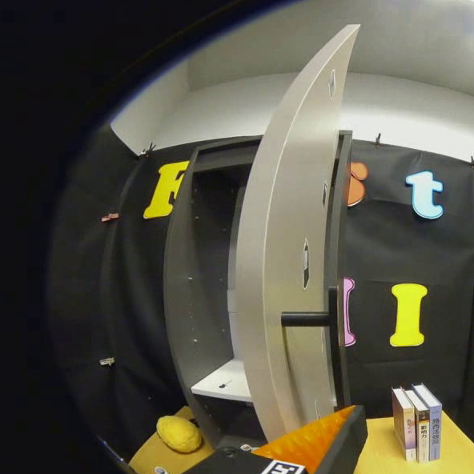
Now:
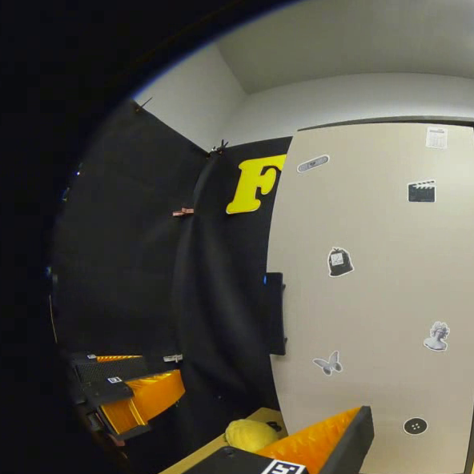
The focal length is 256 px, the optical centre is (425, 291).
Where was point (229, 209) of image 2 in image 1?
[146, 214]
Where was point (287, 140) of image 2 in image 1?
[205, 143]
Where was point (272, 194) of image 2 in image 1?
[180, 199]
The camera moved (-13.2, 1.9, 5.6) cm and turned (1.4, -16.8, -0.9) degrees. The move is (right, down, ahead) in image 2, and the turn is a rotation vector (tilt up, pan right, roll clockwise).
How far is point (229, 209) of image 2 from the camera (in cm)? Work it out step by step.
In image 1: (146, 214)
Lens distortion: too large to triangulate
Depth ≈ 75.9 cm
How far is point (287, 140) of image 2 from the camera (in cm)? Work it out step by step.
In image 1: (205, 143)
Lens distortion: too large to triangulate
Depth ≈ 80.3 cm
